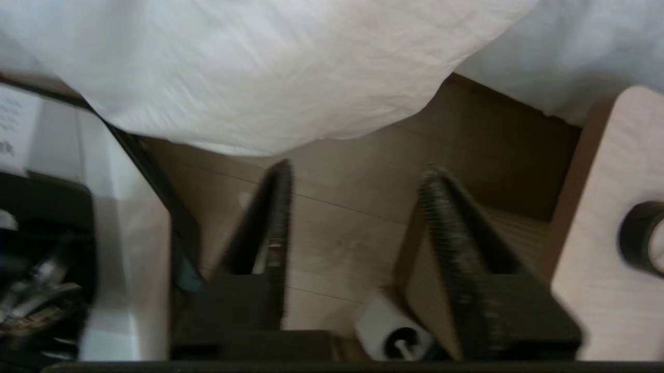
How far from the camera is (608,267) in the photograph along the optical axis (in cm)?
27.9

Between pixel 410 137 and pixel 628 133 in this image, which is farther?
pixel 410 137

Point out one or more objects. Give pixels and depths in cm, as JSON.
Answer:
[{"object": "pale wooden bedside table", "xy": [602, 233], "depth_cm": 27.2}]

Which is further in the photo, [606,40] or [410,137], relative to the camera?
[410,137]

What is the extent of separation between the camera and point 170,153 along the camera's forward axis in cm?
66.3

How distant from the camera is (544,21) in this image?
0.270 metres

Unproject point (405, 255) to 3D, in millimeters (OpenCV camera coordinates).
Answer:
(163, 153, 777)

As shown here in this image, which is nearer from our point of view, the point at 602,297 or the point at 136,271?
the point at 602,297

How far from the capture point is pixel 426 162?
751 millimetres

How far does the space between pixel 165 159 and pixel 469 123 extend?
0.656 metres

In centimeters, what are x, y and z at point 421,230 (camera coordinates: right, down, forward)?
(19.9, 9.6, 77.3)

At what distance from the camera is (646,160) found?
0.865 feet

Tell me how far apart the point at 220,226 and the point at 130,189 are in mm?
296

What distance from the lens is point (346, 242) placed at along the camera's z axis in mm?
758

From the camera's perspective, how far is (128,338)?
479 millimetres

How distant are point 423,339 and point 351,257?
0.223 meters

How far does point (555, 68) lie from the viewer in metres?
0.325

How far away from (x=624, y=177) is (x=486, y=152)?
52.5 centimetres
